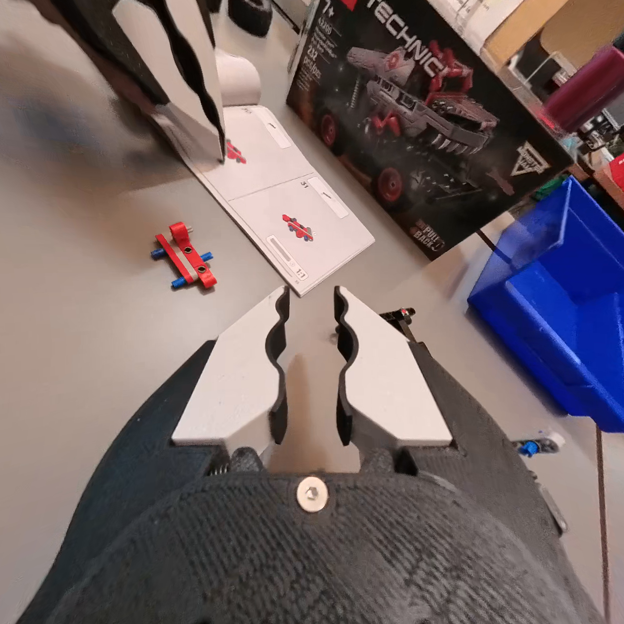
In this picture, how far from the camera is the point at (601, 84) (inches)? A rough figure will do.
It's 13 in away.
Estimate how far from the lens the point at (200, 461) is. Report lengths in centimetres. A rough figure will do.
About 6 cm.
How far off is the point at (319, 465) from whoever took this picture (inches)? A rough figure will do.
The camera is 6 in from the point at (319, 465).
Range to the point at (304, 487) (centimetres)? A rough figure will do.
About 5 cm from the camera.
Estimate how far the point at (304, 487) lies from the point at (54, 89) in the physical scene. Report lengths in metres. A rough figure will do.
Roughly 0.30 m.
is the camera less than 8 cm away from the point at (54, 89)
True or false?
false
